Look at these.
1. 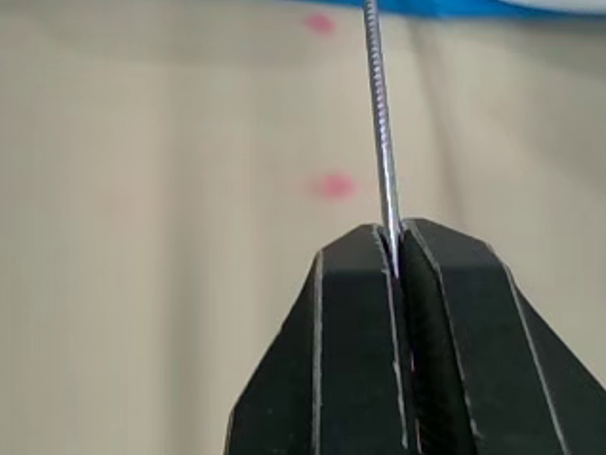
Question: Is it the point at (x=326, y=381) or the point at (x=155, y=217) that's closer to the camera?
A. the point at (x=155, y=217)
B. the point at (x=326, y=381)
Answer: B

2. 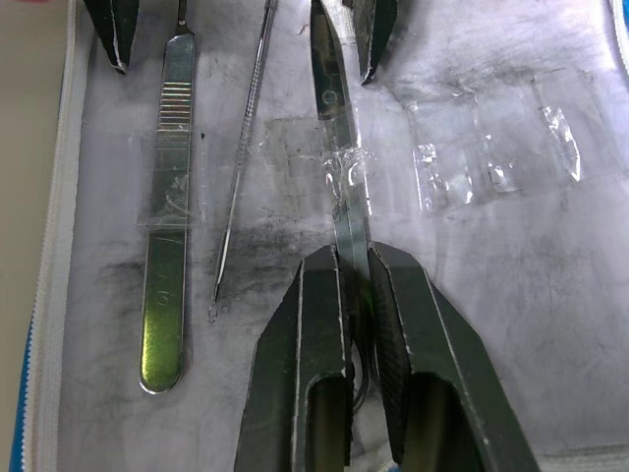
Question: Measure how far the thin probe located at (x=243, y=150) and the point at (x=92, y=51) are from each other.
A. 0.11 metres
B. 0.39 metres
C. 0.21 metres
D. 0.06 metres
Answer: D

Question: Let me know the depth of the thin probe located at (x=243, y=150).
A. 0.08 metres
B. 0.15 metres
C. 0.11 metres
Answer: C

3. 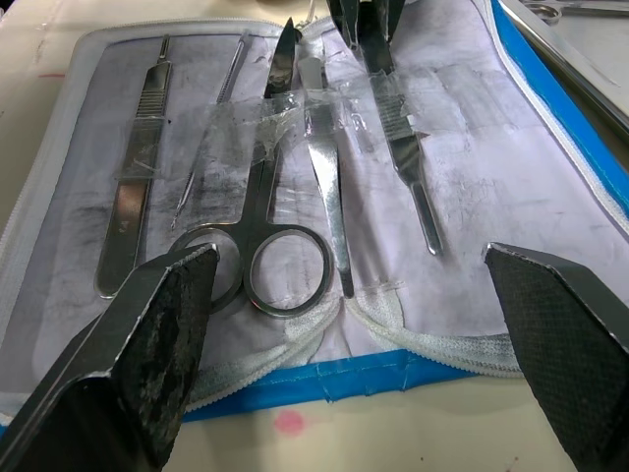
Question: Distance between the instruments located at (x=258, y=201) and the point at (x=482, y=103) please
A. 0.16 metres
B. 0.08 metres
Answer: B

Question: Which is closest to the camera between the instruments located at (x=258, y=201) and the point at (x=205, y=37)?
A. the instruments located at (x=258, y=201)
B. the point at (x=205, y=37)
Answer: A

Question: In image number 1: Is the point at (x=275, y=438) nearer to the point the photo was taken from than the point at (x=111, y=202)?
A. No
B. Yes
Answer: B

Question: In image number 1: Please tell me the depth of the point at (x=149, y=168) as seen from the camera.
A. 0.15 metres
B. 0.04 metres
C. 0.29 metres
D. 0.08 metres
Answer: A

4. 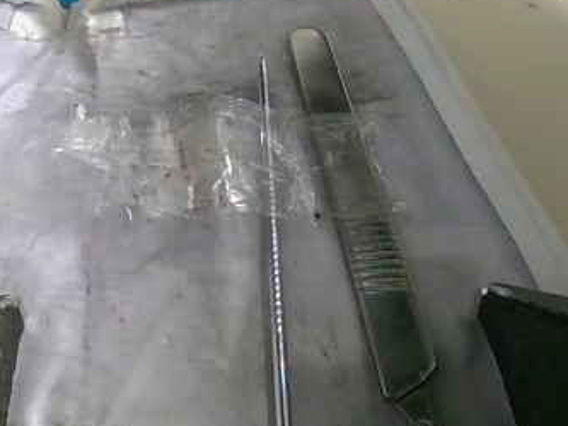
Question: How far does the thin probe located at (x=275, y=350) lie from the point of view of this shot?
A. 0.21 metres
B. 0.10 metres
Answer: B

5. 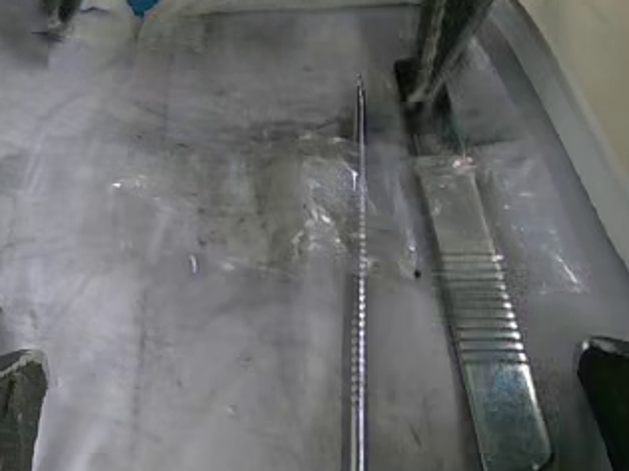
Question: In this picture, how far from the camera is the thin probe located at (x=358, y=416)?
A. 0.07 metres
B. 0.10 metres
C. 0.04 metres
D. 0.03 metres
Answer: B

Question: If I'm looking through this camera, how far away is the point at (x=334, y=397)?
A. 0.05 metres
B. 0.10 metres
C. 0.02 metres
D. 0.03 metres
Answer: B

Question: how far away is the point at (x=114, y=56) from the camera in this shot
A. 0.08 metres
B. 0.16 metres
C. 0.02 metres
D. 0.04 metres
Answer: B

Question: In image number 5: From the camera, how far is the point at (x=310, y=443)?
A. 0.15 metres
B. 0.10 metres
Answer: B

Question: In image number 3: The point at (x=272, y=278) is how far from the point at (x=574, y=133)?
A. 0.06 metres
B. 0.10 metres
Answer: B

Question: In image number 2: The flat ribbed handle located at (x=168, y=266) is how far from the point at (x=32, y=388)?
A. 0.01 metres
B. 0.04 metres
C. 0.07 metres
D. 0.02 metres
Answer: B

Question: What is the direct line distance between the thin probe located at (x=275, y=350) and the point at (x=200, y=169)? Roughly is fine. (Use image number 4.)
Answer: 0.04 metres.

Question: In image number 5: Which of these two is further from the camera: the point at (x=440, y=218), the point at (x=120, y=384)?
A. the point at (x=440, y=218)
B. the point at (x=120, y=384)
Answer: A

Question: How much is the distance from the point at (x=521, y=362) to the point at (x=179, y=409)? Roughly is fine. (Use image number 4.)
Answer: 0.05 metres.

